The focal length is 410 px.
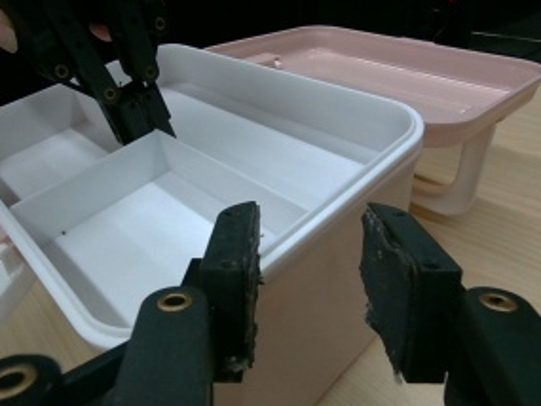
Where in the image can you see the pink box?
[319, 296]

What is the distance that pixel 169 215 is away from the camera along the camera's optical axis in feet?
0.637

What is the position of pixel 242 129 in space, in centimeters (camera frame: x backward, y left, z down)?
(-25.2, 1.7, -4.4)

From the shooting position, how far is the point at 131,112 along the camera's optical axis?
202 millimetres

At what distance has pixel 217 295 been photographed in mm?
73

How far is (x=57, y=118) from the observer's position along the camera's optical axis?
0.266 meters

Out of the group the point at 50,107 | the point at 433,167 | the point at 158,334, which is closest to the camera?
the point at 158,334

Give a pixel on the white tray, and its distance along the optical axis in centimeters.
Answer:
[367,110], 20.0 centimeters

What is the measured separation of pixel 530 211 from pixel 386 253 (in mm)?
287

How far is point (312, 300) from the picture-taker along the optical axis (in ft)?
0.518

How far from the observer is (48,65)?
0.172 meters

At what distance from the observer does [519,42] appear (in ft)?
6.196

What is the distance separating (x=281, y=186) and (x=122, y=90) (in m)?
0.092

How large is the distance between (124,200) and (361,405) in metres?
0.162

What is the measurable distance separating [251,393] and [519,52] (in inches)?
88.46

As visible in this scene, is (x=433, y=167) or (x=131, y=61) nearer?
(x=131, y=61)

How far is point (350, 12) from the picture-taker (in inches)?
62.61

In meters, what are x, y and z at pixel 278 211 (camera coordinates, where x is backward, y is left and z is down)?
(-0.174, -0.003, 0.004)

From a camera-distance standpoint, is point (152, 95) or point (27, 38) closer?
point (27, 38)
